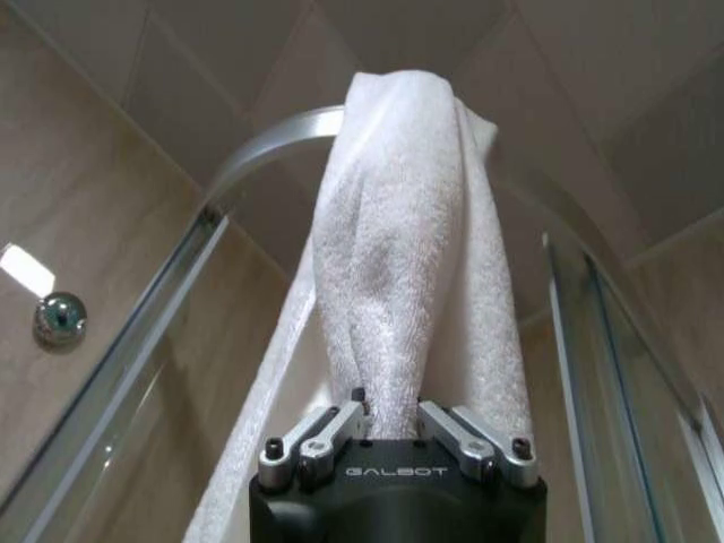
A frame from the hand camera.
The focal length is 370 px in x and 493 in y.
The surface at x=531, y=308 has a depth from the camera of 1.096 meters.
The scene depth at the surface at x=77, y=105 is 1.013 meters.
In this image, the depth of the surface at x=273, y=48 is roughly 0.901 meters.
